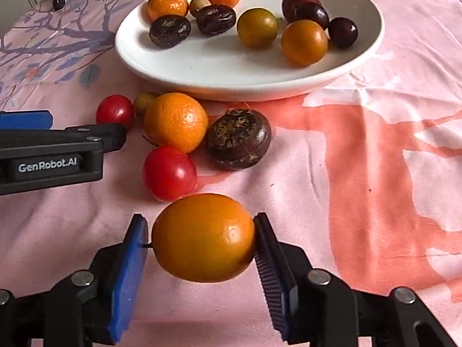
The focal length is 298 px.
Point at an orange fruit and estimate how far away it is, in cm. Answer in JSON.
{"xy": [205, 238], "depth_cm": 10.1}
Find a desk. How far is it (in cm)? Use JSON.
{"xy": [424, 217], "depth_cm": 12.9}
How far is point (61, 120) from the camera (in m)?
0.25
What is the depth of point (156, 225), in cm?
11.1
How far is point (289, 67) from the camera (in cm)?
22.8
